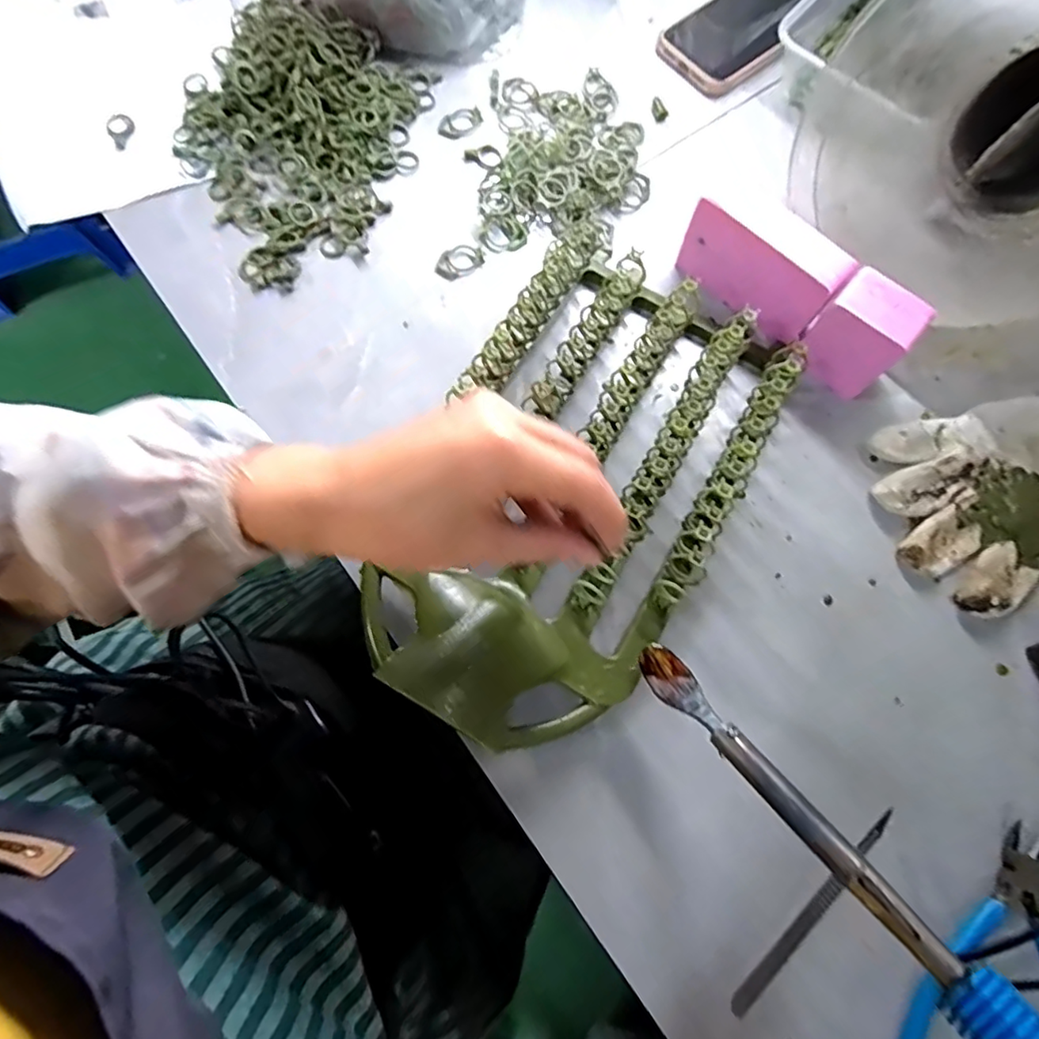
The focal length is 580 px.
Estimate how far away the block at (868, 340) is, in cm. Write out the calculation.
Edge pixels: (903, 287), (822, 383)
True size: about 8.5 cm
Size in pixels = sqrt((903 - 822)^2 + (383 - 287)^2) = 126 px
Distance = focal length * true size / size in pixels = 580 * 8.5 / 126 = 39.1 cm
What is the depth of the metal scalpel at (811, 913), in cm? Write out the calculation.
Edge pixels: (892, 812), (731, 1013)
True size: about 14.7 cm
Size in pixels = sqrt((892 - 731)^2 + (1013 - 812)^2) = 258 px
Distance = focal length * true size / size in pixels = 580 * 14.7 / 258 = 33.0 cm
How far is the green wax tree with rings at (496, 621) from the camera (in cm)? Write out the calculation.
Edge pixels: (749, 308), (446, 724)
True size: about 32.3 cm
Size in pixels = sqrt((749 - 446)^2 + (724 - 308)^2) = 515 px
Distance = focal length * true size / size in pixels = 580 * 32.3 / 515 = 36.4 cm
